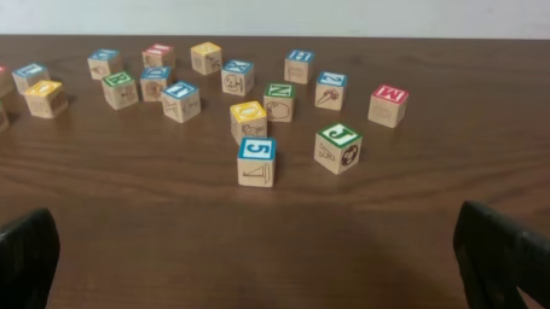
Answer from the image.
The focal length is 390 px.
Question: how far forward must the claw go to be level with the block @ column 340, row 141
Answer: about 22.4 cm

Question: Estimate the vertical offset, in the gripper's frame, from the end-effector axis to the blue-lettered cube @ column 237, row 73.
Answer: down 9.0 cm

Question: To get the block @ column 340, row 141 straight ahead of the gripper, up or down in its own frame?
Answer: down

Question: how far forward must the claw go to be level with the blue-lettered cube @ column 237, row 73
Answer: about 35.4 cm

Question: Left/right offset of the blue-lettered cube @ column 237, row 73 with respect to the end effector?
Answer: left 1.6 cm

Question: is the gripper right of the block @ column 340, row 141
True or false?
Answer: false

